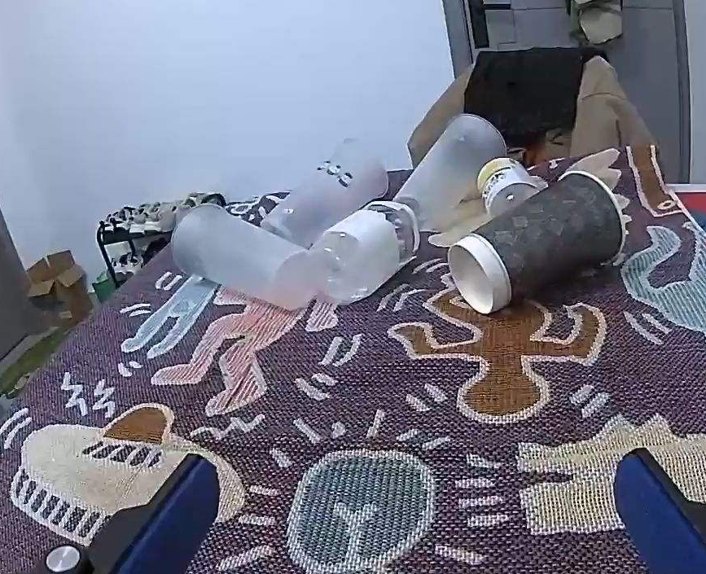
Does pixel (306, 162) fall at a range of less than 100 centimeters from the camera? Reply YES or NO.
NO
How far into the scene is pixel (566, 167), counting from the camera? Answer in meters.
0.569 meters or so.
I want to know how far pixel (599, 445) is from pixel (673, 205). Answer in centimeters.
Around 38.3 centimeters, point to point.
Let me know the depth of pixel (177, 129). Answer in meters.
Maybe 2.004 meters.
